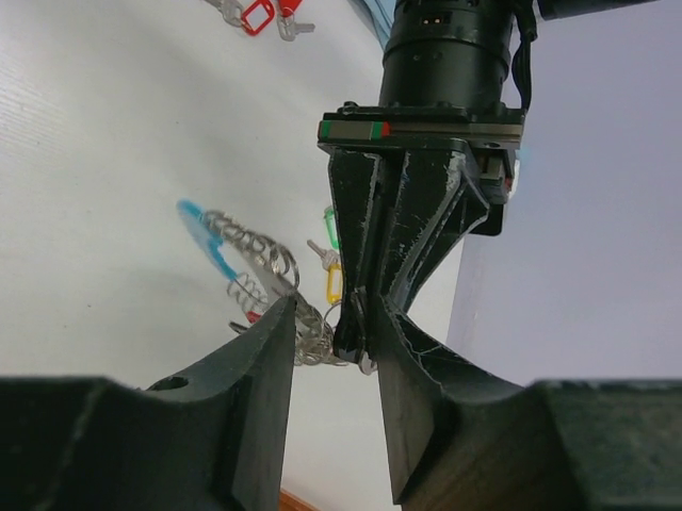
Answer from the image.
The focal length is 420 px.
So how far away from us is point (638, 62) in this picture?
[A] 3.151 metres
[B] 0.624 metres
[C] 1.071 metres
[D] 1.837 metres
[B] 0.624 metres

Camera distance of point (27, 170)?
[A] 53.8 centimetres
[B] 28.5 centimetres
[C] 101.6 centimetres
[B] 28.5 centimetres

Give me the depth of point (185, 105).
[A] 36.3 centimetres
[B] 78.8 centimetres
[A] 36.3 centimetres

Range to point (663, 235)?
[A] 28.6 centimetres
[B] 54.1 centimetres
[B] 54.1 centimetres

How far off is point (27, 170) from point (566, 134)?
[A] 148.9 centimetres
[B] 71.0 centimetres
[B] 71.0 centimetres

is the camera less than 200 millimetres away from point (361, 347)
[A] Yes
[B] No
[A] Yes

